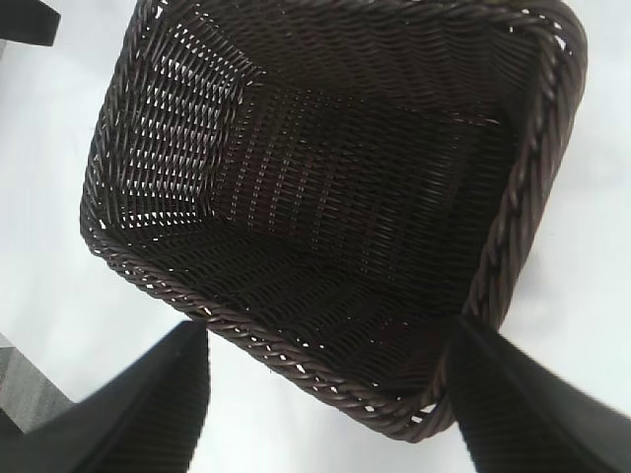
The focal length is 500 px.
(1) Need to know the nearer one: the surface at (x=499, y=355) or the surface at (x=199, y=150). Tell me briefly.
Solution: The surface at (x=499, y=355) is closer to the camera.
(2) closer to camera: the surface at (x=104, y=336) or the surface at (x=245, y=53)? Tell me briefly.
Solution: It looks like the surface at (x=245, y=53) is nearer.
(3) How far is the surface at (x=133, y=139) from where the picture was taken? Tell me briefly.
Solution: The camera is 0.352 m from the surface at (x=133, y=139).
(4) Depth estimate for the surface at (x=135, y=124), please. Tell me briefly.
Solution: Somewhere near 0.350 m.
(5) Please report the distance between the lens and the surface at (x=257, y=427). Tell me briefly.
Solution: Roughly 0.357 m from the viewpoint.
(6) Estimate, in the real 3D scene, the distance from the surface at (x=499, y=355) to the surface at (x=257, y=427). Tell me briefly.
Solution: I get 0.296 m.
